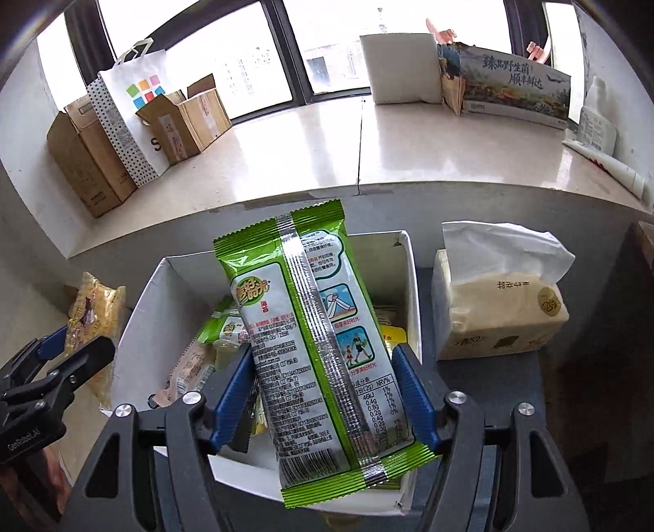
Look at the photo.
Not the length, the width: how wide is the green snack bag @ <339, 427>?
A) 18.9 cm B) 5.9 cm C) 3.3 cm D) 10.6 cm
B
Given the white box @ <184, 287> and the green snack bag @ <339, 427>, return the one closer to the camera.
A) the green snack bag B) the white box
A
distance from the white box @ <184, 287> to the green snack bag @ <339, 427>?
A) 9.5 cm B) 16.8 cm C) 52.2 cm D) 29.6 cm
D
